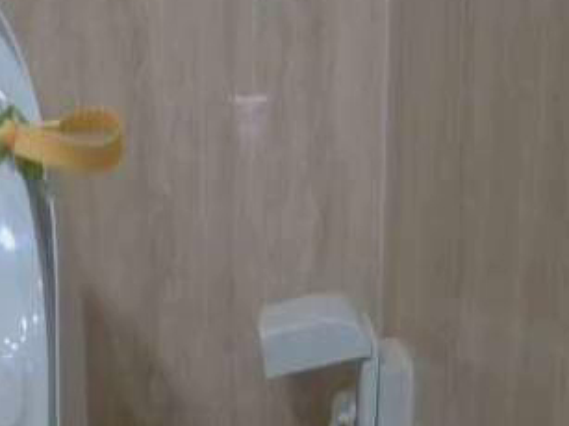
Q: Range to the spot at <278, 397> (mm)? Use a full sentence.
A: From the viewpoint of this photo, the spot at <278, 397> is 784 mm away.
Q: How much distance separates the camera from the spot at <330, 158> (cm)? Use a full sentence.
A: Looking through the camera, the spot at <330, 158> is about 76.7 cm away.
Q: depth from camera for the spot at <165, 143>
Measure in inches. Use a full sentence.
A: Looking through the camera, the spot at <165, 143> is about 29.5 in away.
